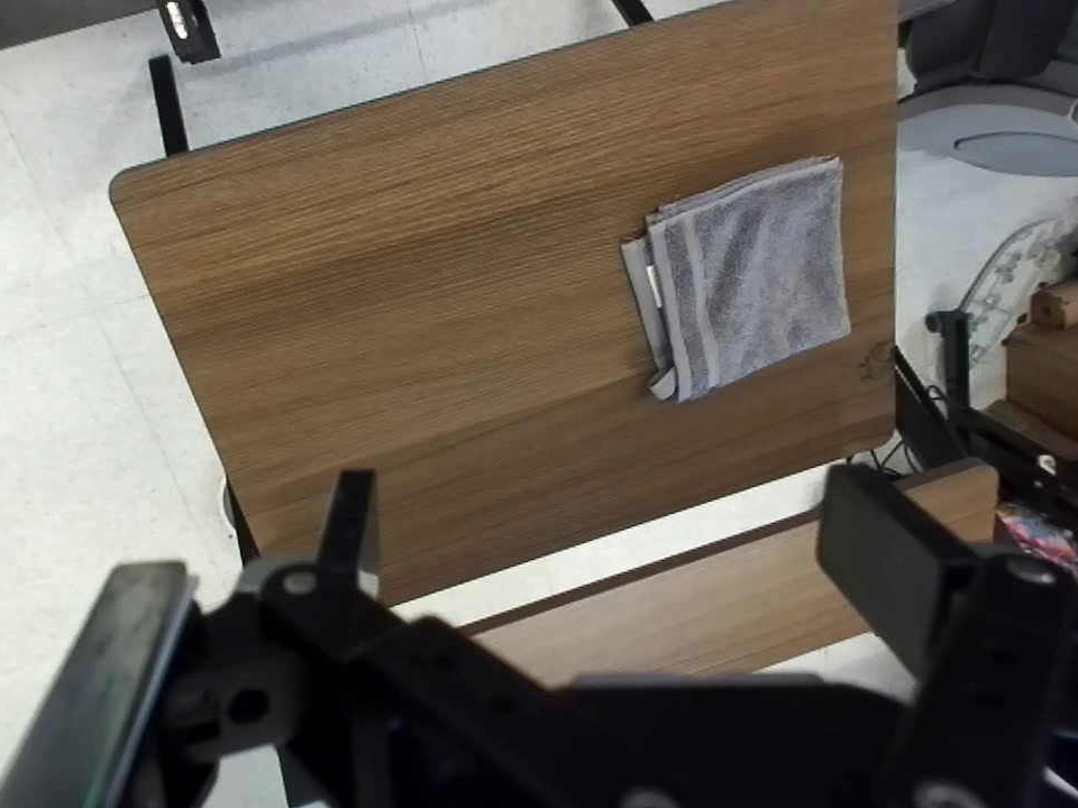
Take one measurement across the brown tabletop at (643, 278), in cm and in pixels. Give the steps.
Real size ≈ 65.6 cm
Edges: (198, 404), (892, 209)
Size in pixels = √((892 - 198)² + (404 - 209)²) = 721 px
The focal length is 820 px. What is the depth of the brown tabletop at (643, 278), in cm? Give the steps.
Depth = focal length · real size / size in pixels = 820 · 65.6 / 721 = 74.6 cm
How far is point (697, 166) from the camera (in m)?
0.71
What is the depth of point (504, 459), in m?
0.78
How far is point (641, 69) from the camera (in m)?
0.66
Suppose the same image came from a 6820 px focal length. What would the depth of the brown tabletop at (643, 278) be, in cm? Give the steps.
Depth = focal length · real size / size in pixels = 6820 · 65.6 / 721 = 620.5 cm
